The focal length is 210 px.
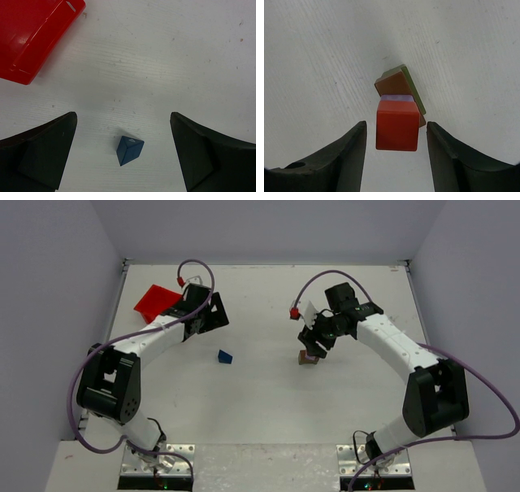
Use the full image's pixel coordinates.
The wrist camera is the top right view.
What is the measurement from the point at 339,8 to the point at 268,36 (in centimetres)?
8.9

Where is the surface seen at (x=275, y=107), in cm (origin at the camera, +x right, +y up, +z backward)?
(-14.6, -1.4, -26.5)

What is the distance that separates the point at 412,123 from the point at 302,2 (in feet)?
0.633

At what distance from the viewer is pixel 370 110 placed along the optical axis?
265mm

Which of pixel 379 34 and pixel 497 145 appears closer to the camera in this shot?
pixel 379 34

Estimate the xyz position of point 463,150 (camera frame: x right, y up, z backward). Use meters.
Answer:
(0.031, -0.024, -0.088)

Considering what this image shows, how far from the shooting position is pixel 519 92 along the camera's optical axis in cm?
25.7

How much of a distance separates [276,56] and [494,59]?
26.3 centimetres

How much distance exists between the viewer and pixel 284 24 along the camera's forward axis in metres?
0.242

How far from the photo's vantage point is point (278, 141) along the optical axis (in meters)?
0.276

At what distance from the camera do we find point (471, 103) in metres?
0.262

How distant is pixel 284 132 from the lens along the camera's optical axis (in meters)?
0.273

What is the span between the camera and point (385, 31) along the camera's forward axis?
242mm

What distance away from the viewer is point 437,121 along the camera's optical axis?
268mm

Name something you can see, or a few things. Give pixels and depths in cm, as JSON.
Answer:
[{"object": "orange-red block", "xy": [396, 125], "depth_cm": 14.1}, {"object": "brown block", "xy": [394, 80], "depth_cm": 19.8}]

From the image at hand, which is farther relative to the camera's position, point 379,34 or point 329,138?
point 329,138

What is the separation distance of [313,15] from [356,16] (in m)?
0.049

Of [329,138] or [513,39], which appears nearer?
[513,39]
